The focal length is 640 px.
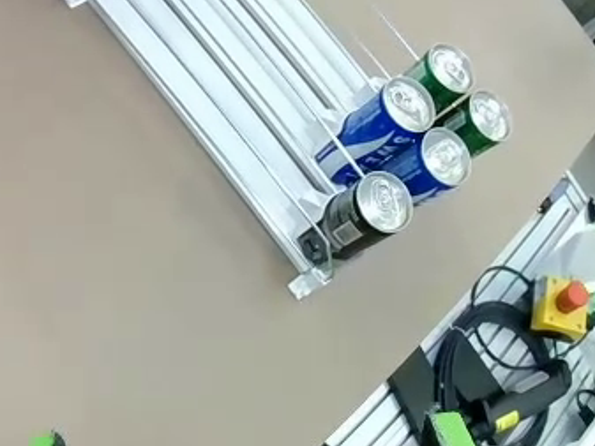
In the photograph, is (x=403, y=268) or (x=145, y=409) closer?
(x=145, y=409)

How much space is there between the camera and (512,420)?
781 millimetres

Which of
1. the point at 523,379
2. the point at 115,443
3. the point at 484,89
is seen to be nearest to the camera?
the point at 115,443

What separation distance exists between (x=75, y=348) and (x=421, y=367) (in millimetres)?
452

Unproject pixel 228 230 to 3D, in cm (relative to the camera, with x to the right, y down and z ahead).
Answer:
(-6.2, 0.6, 58.1)

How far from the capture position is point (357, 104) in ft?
2.222

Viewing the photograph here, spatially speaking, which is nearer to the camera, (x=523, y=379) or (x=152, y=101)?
(x=152, y=101)

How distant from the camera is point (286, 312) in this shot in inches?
22.94

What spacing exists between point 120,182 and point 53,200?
0.062m

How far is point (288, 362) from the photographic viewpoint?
0.569 m

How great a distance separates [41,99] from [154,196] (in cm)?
13.8

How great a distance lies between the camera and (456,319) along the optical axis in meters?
0.836

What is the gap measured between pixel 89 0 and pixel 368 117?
29.8 centimetres

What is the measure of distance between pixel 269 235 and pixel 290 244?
0.070ft

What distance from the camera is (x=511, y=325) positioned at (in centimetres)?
88.4

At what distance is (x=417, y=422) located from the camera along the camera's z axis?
2.501ft

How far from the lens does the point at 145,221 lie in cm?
55.1

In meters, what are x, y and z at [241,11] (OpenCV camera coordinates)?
(-0.055, -0.225, 0.656)

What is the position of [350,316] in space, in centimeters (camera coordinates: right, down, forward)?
(5.2, 8.9, 60.9)

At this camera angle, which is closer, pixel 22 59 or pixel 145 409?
pixel 145 409

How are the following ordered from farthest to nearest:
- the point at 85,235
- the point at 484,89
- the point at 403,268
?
the point at 484,89, the point at 403,268, the point at 85,235

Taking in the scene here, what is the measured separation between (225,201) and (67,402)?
0.755ft

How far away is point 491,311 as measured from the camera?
0.870 m
